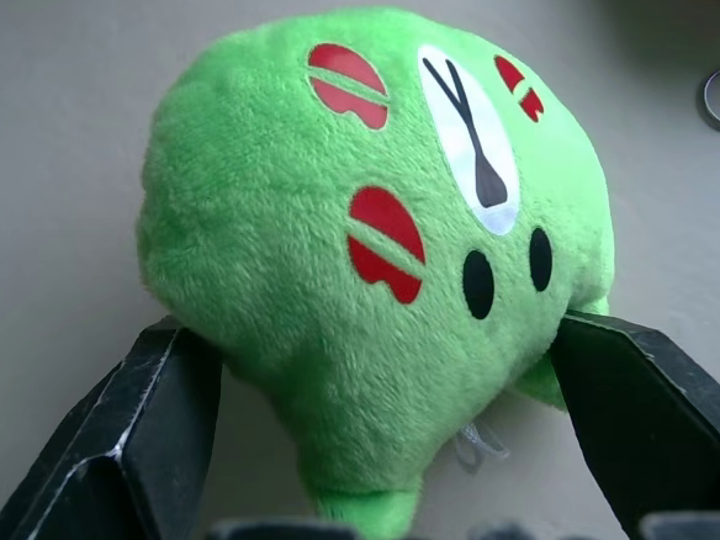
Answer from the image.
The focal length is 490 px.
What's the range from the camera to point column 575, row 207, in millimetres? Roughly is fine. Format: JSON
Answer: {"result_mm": 102}
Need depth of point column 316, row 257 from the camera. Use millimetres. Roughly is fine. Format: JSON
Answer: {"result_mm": 67}
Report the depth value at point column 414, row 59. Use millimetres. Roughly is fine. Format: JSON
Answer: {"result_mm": 84}
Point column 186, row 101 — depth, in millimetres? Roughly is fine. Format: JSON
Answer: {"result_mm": 77}
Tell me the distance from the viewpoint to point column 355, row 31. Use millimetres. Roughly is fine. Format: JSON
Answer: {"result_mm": 84}
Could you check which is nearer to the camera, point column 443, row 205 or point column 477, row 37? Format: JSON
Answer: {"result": "point column 443, row 205"}
